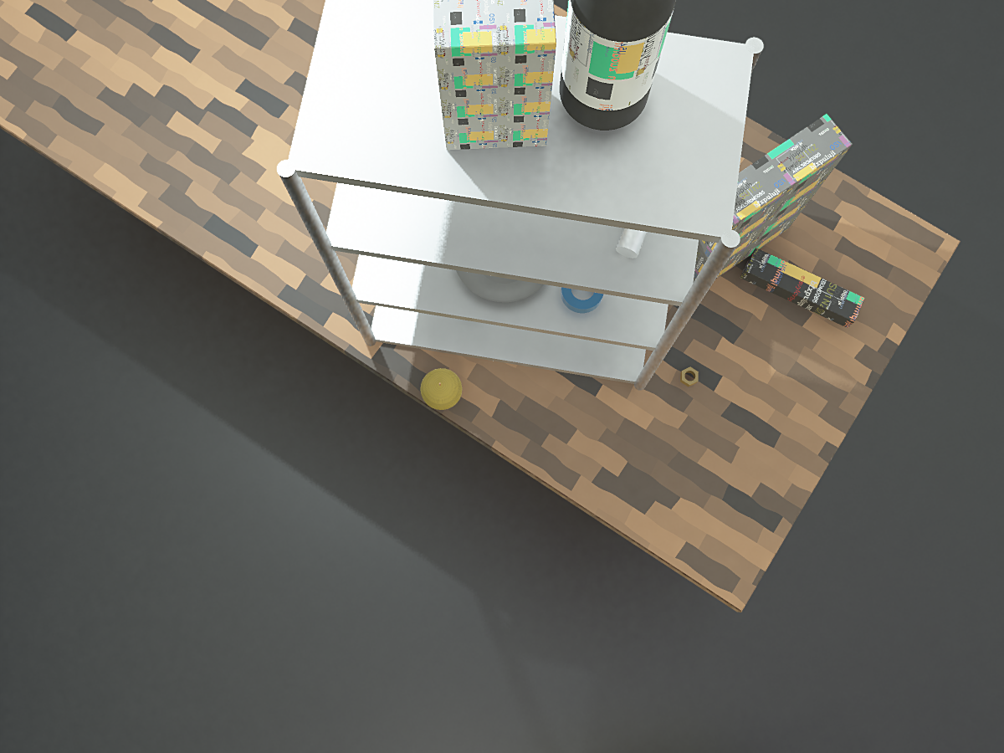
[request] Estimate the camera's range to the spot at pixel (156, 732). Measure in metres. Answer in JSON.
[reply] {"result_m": 2.04}
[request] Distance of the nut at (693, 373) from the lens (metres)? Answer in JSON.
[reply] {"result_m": 1.56}
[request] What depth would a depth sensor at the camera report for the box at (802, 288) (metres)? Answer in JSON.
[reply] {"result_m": 1.56}
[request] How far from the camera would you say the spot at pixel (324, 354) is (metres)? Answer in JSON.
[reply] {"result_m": 2.23}
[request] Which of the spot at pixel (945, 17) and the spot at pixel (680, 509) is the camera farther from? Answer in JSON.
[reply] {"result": "spot at pixel (945, 17)"}
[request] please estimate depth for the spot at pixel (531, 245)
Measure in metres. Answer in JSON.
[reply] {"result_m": 1.16}
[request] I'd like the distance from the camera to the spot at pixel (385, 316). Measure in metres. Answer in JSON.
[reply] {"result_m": 1.57}
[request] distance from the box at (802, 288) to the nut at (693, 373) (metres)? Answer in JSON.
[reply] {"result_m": 0.22}
